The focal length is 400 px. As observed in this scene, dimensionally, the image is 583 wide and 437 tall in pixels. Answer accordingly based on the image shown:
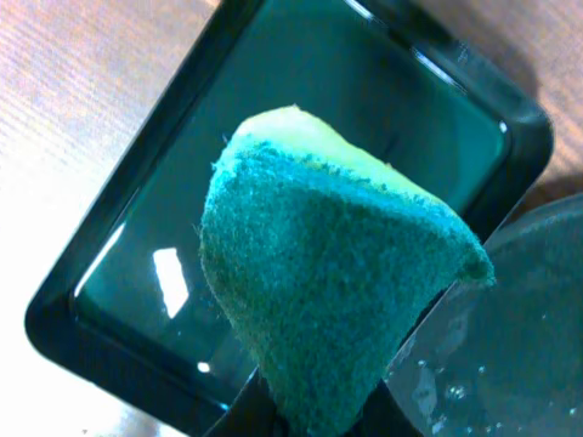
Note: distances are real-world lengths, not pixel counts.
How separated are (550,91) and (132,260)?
28.4 cm

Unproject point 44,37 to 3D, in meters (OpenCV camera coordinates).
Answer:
(-0.141, -0.104, 0.232)

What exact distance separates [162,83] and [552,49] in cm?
23.9

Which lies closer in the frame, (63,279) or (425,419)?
(63,279)

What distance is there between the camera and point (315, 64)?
232 millimetres

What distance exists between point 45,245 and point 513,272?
30.3 centimetres

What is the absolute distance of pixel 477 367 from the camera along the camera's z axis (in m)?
0.267

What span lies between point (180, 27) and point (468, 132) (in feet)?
0.602

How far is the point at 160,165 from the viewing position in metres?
0.242

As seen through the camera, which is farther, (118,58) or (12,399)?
(12,399)

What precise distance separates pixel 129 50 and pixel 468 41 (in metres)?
0.201

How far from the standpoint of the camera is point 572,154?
9.66 inches

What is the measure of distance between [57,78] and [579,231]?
1.114 feet

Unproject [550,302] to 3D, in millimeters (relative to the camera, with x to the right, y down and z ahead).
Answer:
(178, 58, 258)

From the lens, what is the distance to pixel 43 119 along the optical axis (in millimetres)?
241

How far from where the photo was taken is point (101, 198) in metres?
0.213

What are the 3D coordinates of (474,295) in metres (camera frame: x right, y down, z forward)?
(0.123, 0.052, 0.258)

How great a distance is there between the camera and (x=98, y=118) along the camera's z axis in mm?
241

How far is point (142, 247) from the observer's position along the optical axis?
0.252m

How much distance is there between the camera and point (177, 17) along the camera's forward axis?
23.0 cm
